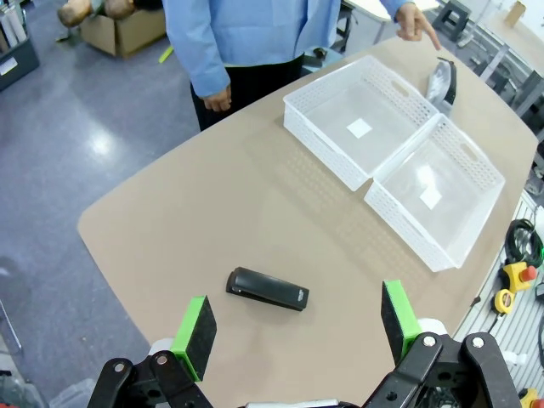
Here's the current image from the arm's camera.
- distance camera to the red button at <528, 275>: 23 inches
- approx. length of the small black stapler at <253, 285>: 5 inches
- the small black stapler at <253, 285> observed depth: 16 inches
